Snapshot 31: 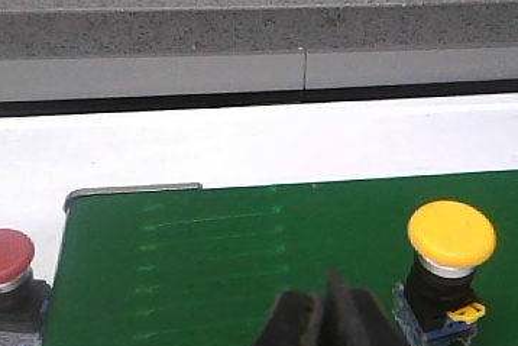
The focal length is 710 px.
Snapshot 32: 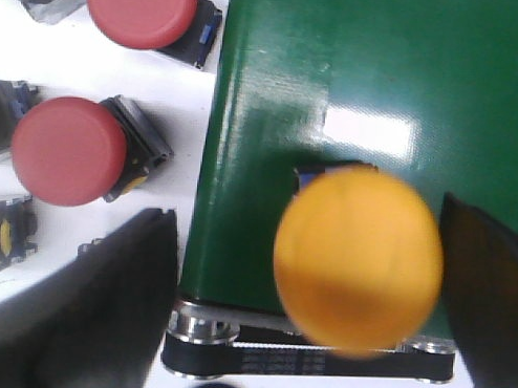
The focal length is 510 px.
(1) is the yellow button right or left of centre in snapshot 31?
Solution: right
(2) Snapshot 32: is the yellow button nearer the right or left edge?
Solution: right
